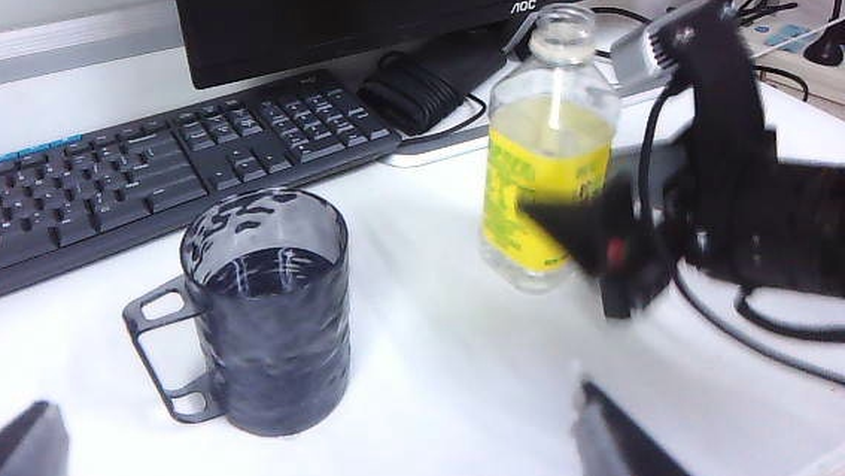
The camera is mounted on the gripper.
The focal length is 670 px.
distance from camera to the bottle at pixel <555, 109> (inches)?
Roughly 14.0 inches.

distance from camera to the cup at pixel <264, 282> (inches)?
Roughly 14.5 inches.

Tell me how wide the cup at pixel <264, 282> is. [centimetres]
Roughly 9.9 centimetres.

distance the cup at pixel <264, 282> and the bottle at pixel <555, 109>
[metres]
Close to 0.182 metres.

